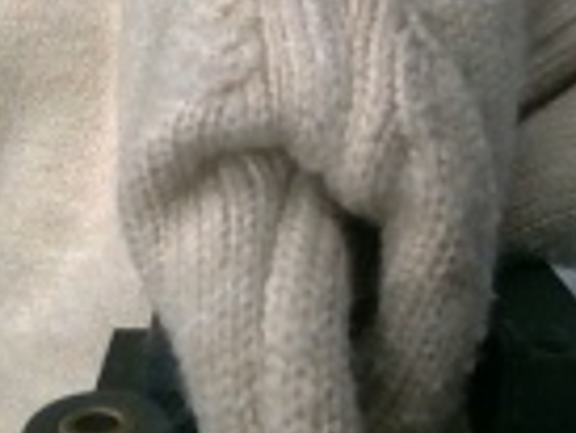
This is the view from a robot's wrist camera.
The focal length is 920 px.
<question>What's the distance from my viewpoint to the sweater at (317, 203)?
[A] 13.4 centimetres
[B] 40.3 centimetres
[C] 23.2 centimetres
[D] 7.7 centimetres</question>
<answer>D</answer>
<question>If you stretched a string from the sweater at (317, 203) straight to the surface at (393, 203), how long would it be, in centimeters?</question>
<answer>0.6 centimetres.</answer>
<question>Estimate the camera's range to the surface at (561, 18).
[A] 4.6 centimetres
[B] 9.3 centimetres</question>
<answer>B</answer>
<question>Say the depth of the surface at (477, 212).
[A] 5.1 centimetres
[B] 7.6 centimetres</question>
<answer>B</answer>
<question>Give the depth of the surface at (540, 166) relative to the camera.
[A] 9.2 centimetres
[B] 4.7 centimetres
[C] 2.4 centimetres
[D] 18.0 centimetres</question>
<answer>A</answer>
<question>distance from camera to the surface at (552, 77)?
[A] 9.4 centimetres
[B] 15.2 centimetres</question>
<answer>A</answer>
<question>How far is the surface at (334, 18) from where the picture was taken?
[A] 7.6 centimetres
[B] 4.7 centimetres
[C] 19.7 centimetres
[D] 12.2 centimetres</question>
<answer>A</answer>
